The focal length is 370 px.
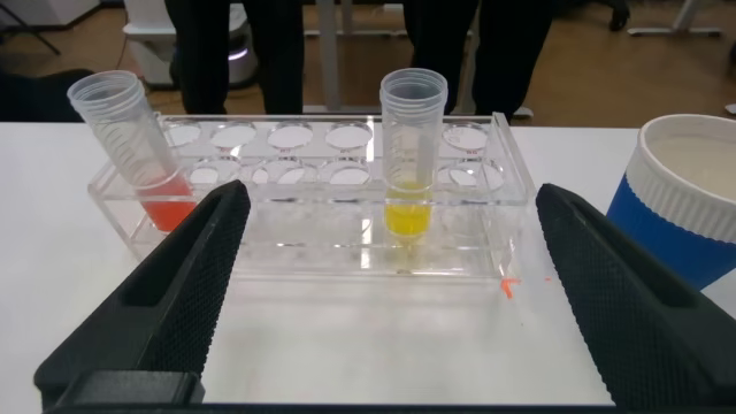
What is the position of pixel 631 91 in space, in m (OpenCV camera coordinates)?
(1.318, -0.591, 1.825)

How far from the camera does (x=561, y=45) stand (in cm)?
222.5

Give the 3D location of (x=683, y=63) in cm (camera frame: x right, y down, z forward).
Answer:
(174.1, -80.5, 202.0)

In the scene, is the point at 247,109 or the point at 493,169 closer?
the point at 493,169

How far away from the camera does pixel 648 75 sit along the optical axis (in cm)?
193.5

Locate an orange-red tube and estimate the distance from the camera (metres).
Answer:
(131,137), 0.185 metres

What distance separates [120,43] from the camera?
2.415 m

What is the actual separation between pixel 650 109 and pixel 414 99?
80.18 inches

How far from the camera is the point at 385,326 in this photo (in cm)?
21.9

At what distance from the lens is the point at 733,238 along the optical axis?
167mm

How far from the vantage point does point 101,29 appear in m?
2.587

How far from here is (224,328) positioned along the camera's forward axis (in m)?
0.220

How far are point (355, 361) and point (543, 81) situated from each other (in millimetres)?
2083

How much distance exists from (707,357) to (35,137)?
50.2 cm

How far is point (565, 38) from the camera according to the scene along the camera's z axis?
2291mm

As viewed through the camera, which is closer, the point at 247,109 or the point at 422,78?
the point at 422,78

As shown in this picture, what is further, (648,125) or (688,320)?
(648,125)

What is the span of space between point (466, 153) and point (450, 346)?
11.5 cm
